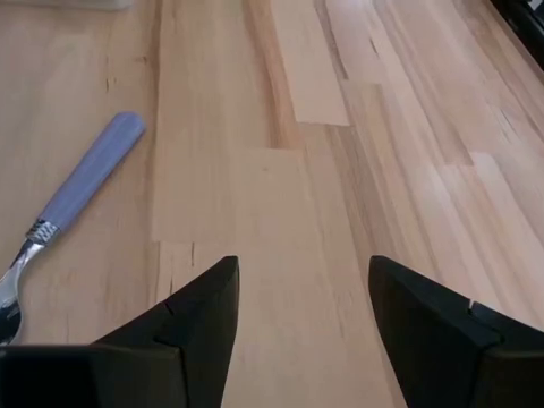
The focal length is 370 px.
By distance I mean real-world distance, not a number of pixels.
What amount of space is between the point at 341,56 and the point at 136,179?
20.5cm

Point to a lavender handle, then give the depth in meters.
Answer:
(90,172), 0.193 meters

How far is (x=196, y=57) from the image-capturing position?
267 millimetres

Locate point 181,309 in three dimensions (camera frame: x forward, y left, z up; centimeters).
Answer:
(6.9, 1.7, -2.0)

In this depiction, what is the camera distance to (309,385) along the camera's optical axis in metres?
0.166

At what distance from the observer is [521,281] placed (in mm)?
226

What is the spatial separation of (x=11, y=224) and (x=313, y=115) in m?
0.193

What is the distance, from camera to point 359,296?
19.5cm

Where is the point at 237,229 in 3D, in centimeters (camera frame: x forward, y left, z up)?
(20.0, 1.9, -1.4)

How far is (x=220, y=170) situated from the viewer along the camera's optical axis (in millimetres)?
219

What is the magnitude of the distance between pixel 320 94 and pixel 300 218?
11.2 cm

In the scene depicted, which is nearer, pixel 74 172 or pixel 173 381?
pixel 173 381

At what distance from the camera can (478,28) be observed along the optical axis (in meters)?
0.398

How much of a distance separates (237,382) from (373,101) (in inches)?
8.84

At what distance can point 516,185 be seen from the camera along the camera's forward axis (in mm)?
274

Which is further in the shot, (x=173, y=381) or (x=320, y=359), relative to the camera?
(x=320, y=359)

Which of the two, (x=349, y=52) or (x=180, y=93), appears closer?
(x=180, y=93)

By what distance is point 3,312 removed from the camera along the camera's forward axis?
5.90 inches
